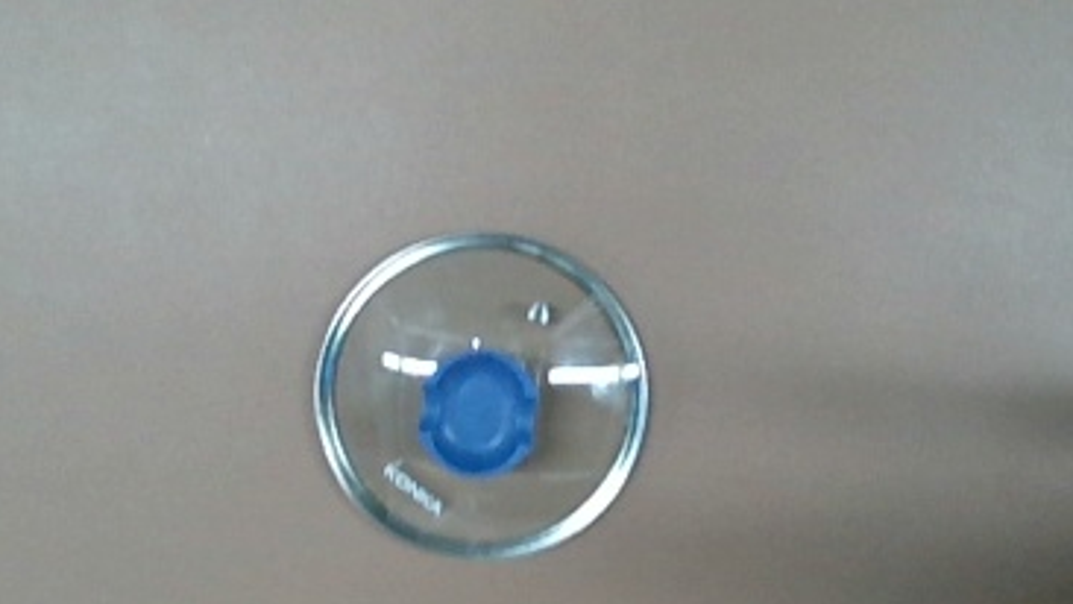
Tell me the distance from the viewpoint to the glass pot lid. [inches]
Roughly 21.2 inches

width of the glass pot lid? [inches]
Roughly 6.7 inches

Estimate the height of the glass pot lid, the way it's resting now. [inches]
Roughly 2.4 inches

